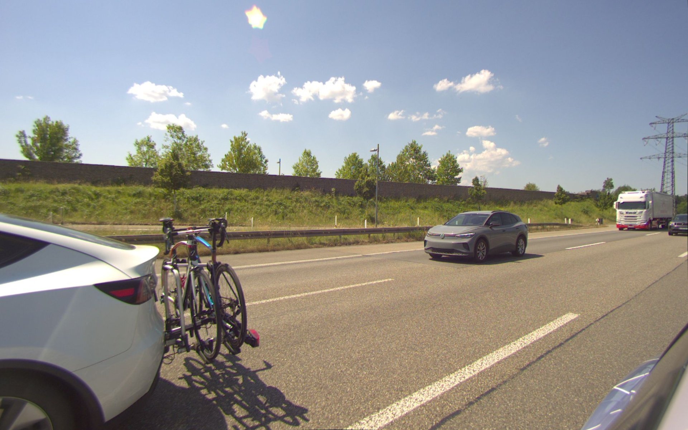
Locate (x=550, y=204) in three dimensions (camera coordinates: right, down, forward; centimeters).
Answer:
(3809, -116, 6411)

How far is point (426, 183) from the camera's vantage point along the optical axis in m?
49.7

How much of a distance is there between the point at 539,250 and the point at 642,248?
16.8ft

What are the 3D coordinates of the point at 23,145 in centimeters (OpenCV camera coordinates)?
(-2676, -531, 3012)

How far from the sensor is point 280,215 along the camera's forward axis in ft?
113

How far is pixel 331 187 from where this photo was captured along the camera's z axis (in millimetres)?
42246

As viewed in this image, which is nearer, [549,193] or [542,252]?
[542,252]

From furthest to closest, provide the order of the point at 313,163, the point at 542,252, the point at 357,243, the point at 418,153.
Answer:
the point at 313,163, the point at 418,153, the point at 357,243, the point at 542,252

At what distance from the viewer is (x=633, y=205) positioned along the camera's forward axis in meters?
36.4

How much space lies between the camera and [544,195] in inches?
2612

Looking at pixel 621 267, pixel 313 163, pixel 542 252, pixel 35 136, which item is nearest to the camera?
pixel 621 267

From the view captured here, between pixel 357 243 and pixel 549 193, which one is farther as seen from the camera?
pixel 549 193

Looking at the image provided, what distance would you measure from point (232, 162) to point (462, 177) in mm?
42763

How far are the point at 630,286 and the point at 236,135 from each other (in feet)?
123

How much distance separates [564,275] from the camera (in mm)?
8577

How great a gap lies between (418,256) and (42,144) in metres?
34.6

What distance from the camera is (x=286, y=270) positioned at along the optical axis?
9.25m

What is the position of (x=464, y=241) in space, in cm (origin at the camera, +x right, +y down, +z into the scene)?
(387, 90, 1099)

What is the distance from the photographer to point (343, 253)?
511 inches

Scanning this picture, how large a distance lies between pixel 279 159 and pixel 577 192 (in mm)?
65355

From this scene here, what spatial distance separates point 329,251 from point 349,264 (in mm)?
3509

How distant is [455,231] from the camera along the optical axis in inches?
442

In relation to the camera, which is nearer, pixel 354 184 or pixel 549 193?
pixel 354 184
